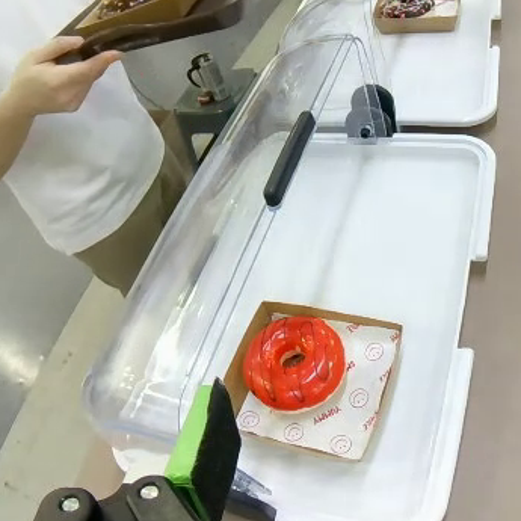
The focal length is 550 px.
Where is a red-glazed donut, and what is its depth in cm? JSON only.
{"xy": [295, 367], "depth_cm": 46.8}
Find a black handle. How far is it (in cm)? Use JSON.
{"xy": [295, 145], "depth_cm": 40.5}
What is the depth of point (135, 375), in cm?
34.2
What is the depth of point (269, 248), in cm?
60.6
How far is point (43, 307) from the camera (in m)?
1.875
